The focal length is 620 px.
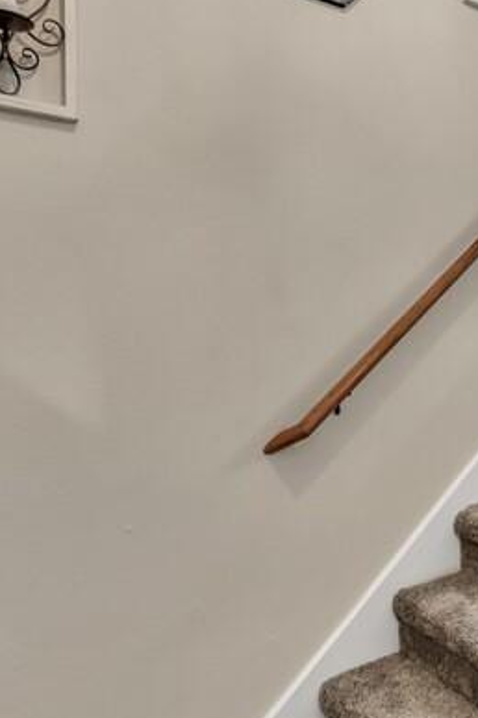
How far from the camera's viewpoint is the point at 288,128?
4.84ft

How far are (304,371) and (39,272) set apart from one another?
63cm

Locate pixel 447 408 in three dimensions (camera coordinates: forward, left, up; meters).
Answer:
(1.75, -0.61, -0.14)

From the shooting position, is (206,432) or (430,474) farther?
(430,474)

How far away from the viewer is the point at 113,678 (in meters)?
1.33

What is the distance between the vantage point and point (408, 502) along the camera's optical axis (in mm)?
1690

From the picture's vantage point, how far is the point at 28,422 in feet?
4.10

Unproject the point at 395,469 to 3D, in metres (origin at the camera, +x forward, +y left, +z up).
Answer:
(1.66, -0.43, -0.30)

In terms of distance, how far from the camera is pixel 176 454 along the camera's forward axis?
1.38m

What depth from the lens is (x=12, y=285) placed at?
1.23 m

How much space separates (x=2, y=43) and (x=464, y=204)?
123 centimetres

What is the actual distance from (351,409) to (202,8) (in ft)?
3.27

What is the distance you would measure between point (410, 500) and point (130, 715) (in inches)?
33.5

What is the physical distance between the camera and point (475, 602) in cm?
153

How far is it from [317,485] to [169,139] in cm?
88

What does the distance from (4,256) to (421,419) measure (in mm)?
1118

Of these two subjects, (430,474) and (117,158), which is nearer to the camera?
(117,158)

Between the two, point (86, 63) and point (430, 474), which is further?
point (430, 474)

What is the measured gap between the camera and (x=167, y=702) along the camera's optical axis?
4.53 ft

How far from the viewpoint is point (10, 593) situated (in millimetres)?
1247

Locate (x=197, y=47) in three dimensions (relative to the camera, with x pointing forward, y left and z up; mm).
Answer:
(1364, 83, 682)
